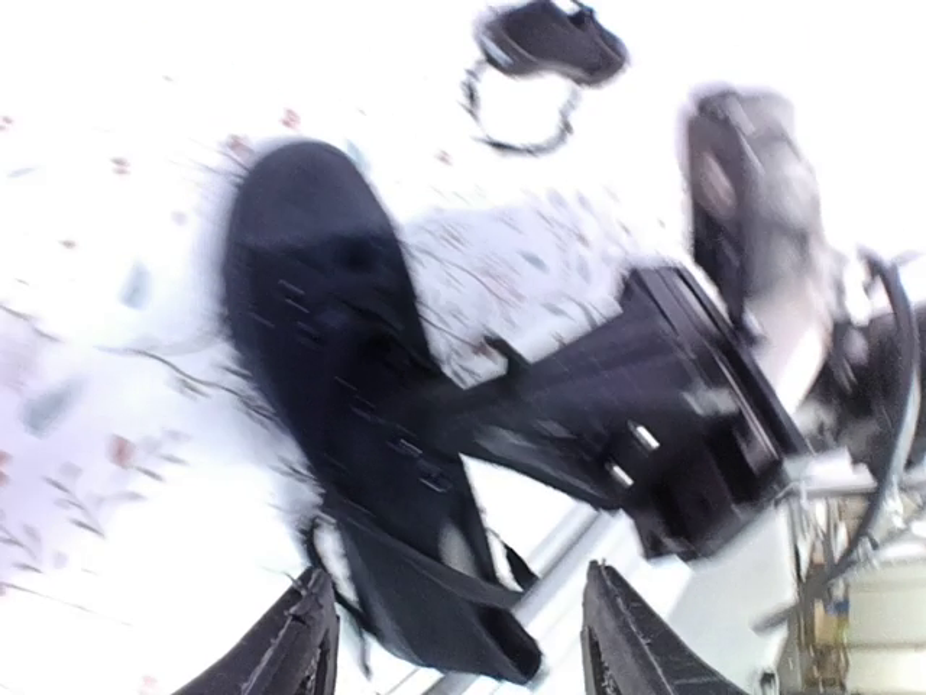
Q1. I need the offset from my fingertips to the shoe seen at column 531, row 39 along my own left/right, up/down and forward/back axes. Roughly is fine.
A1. 0.06 m to the right, 0.16 m up and 0.34 m forward

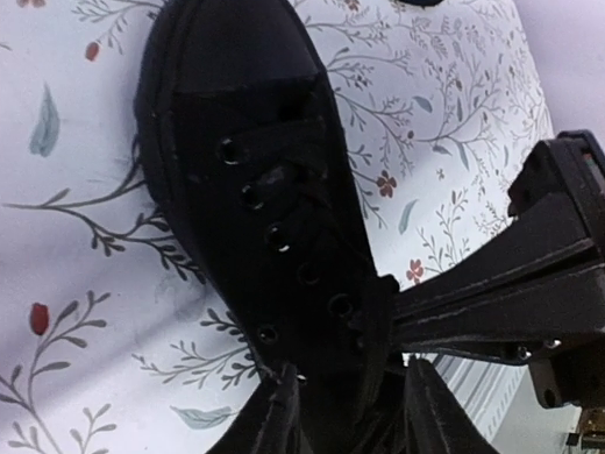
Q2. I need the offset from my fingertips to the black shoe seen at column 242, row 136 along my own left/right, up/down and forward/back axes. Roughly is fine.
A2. 0.03 m to the left, 0.05 m up and 0.05 m forward

